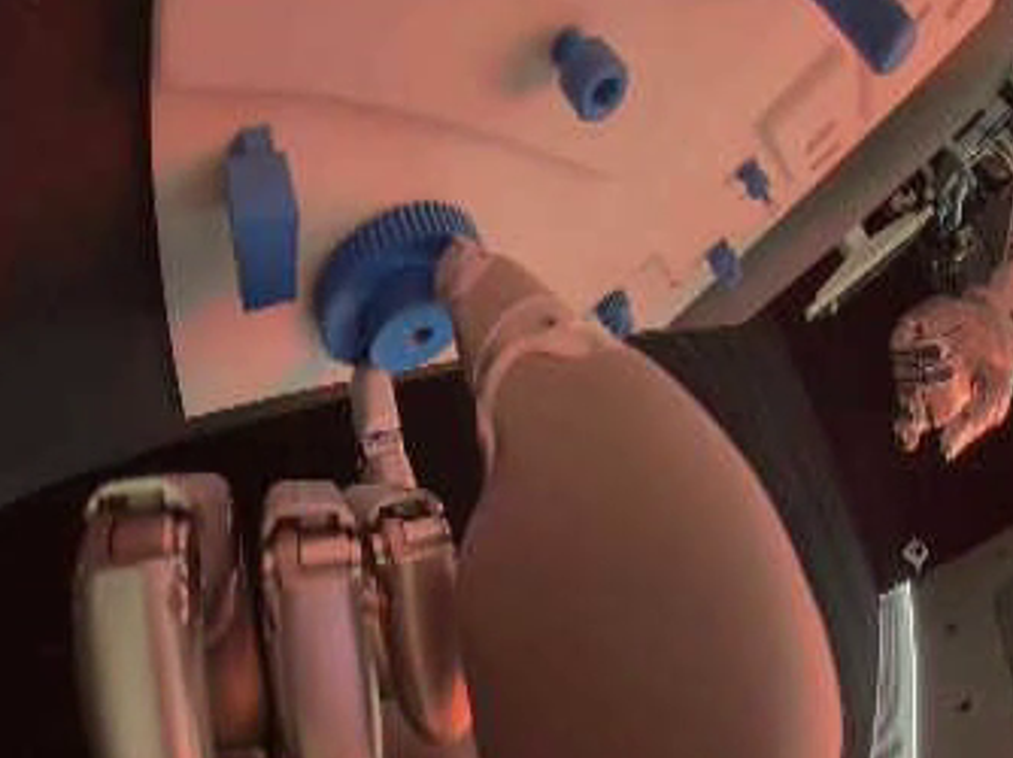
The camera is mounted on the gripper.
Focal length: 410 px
- Say which is more distant from the camera: the small blue block at (259,186) or the round blue toothed gear at (377,304).
= round blue toothed gear
- What does the small blue block at (259,186) measure lengthwise in inches?
= 1.2
